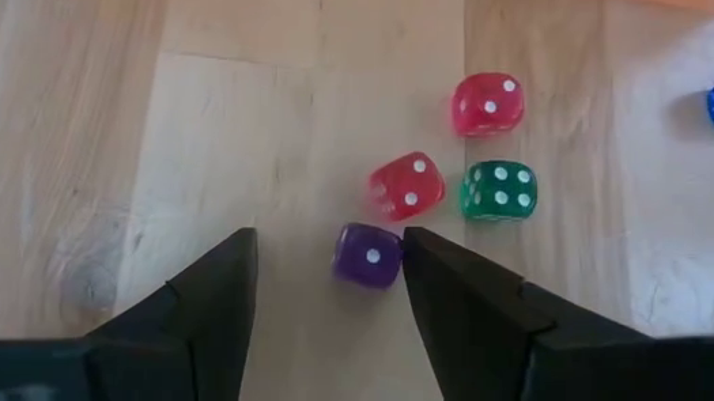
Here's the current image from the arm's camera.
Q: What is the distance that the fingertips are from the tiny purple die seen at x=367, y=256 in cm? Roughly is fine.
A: 1
